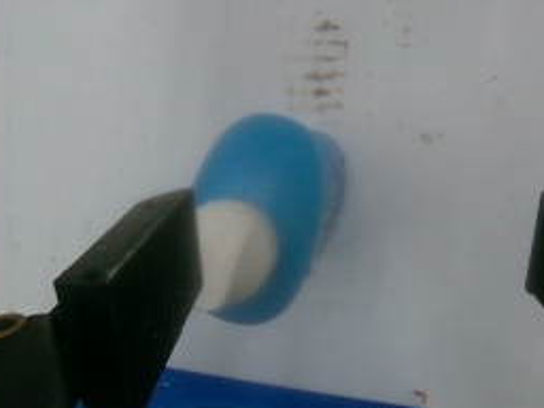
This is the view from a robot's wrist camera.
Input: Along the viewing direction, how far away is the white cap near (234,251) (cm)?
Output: 14.3
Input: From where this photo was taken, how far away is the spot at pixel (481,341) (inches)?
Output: 12.4
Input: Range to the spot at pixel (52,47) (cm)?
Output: 36.3
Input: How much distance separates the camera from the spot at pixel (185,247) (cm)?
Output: 9.9
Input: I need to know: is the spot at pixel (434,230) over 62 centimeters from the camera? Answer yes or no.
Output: No.
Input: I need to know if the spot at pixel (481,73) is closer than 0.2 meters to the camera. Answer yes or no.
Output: No.
